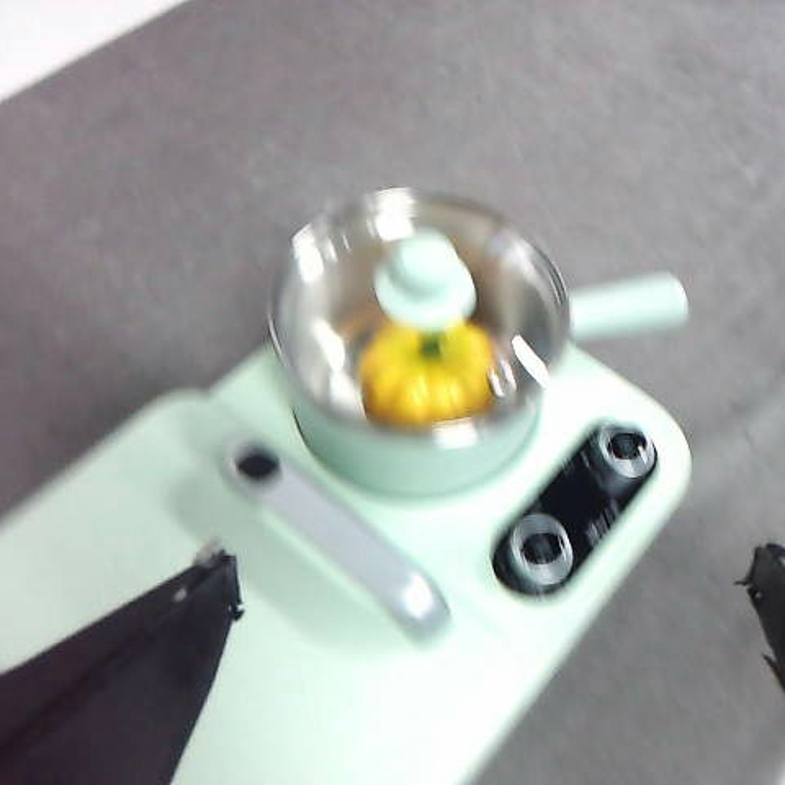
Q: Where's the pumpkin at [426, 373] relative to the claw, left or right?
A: left
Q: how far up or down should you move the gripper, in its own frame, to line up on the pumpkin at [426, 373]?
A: down by 6.2cm
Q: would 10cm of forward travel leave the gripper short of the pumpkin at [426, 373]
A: yes
